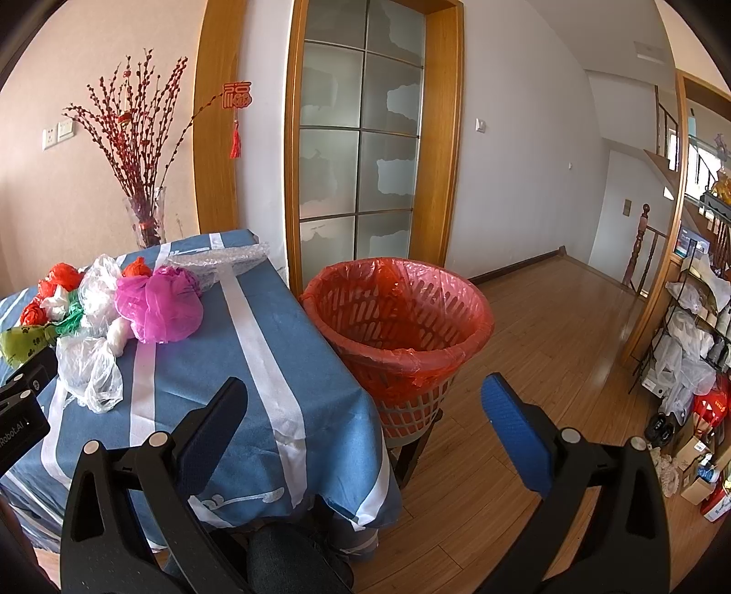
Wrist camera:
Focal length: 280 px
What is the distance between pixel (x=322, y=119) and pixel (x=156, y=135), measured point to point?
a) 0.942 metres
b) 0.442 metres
a

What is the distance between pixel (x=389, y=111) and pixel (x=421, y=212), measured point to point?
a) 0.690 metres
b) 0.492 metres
a

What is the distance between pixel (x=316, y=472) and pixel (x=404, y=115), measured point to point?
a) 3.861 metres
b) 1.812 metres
b

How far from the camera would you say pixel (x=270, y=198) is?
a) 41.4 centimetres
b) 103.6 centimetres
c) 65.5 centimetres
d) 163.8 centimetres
b

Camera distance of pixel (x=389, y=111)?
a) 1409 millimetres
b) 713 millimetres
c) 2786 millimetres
a

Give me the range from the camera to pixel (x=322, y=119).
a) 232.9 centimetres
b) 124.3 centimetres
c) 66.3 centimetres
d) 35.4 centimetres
b

